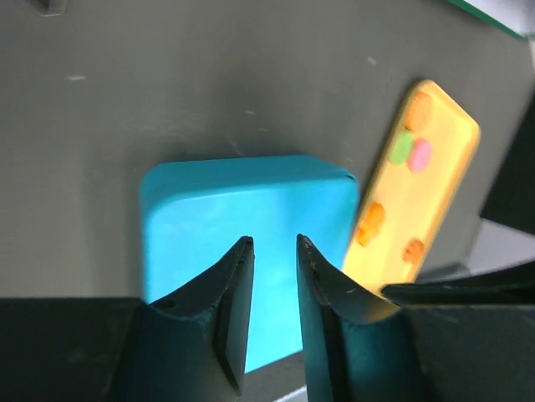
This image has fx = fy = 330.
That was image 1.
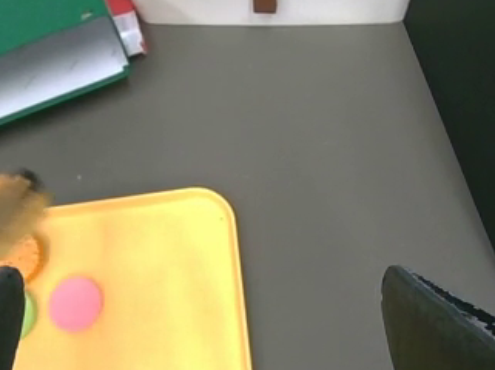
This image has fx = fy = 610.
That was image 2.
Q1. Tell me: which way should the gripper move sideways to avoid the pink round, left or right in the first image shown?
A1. left

